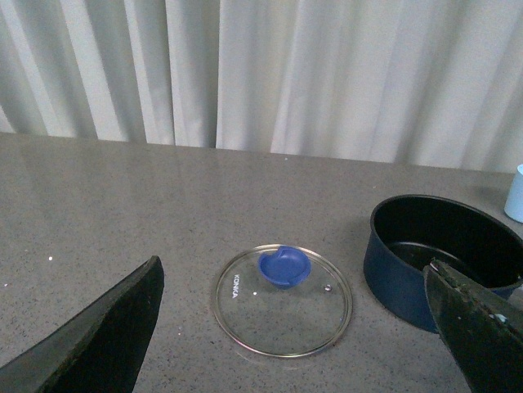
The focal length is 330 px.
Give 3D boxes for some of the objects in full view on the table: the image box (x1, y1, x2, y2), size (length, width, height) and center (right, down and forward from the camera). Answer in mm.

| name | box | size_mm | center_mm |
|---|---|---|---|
| glass pot lid | [212, 245, 352, 358] | [164, 156, 53] | [26, 100, 386] |

